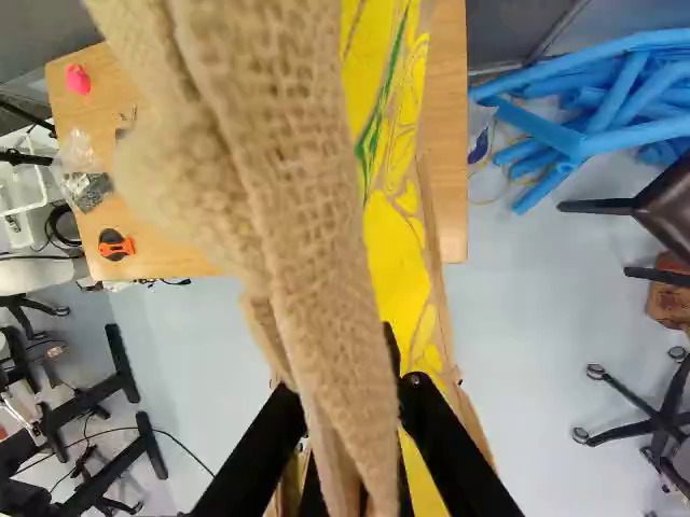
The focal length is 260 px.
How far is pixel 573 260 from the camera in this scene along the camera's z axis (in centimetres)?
119.1

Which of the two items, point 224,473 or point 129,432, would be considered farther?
point 129,432

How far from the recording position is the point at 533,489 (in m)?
1.461

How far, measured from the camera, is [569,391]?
1.316 meters

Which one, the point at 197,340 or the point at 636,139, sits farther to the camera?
the point at 197,340

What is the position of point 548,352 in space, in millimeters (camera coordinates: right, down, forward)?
(1005, 437, 1295)

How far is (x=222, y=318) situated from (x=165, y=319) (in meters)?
0.407

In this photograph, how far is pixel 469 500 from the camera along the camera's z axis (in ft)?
0.260

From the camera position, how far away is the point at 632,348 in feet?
4.017

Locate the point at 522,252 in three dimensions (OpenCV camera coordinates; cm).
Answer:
(81.5, -7.4, 122.0)

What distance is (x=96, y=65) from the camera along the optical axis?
2.044ft

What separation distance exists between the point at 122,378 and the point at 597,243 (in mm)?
2911

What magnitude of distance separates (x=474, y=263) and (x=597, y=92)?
766 millimetres

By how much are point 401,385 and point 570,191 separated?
4.762 feet

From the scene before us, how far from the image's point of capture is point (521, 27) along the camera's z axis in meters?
0.768

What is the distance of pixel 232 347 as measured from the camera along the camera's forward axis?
1587 millimetres

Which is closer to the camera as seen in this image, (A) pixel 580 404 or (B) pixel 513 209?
(B) pixel 513 209

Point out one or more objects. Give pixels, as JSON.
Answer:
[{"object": "table", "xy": [177, 243]}, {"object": "handles", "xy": [292, 205]}]
